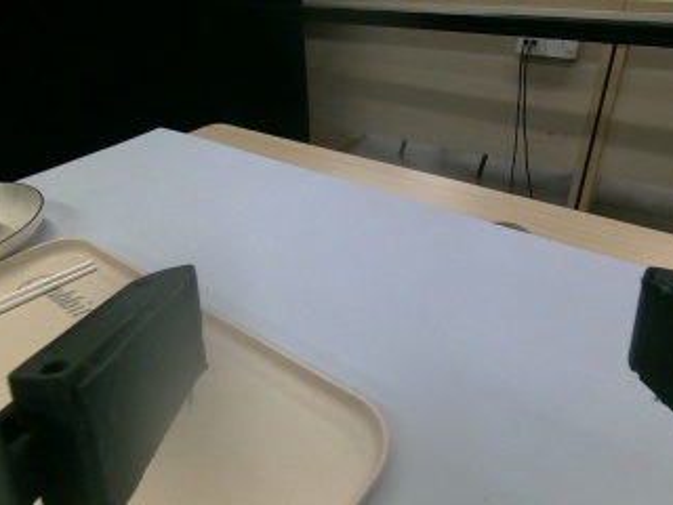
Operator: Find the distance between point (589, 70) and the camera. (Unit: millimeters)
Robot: Its depth is about 1265 millimeters.
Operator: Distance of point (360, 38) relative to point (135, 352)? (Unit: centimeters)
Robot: approx 174.6 centimeters
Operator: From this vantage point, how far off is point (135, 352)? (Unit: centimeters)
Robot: About 7.2 centimeters.
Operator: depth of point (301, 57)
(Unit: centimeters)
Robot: Its depth is about 141.9 centimeters.
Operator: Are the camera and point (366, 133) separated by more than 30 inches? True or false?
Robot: true
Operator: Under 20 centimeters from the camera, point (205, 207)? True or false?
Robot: false
